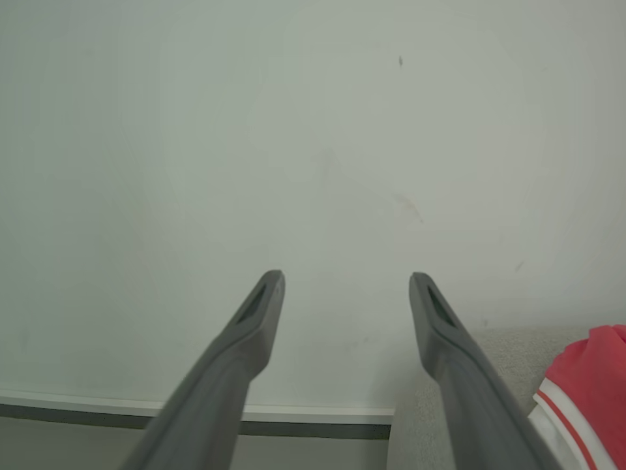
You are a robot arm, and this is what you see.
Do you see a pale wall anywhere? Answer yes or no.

yes

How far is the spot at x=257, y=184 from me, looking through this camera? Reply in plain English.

Along the camera's viewing axis, the spot at x=257, y=184 is 41.6cm out.

